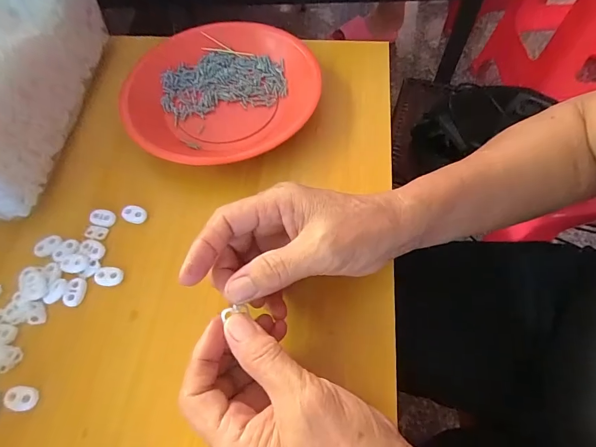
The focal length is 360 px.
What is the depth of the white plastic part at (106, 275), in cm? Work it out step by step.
Edges: (93, 276), (123, 276)
Physical span ≈ 2.5 cm
Span in the image = 123 − 93 = 30 px
Depth = focal length × physical span / span in the image = 360 × 2.5 / 30 = 30.0 cm
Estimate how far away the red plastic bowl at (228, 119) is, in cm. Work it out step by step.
Edges: (120, 93), (320, 93)
Physical span ≈ 20.6 cm
Span in the image = 320 − 120 = 200 px
Depth = focal length × physical span / span in the image = 360 × 20.6 / 200 = 37.1 cm
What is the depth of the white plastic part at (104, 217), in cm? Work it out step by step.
Edges: (89, 215), (115, 220)
Physical span ≈ 2.3 cm
Span in the image = √((115 − 89)² + (220 − 215)²) = 26 px
Depth = focal length × physical span / span in the image = 360 × 2.3 / 26 = 31.8 cm
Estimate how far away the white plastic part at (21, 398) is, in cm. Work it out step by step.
Edges: (2, 398), (39, 398)
Physical span ≈ 2.5 cm
Span in the image = 39 − 2 = 37 px
Depth = focal length × physical span / span in the image = 360 × 2.5 / 37 = 24.3 cm
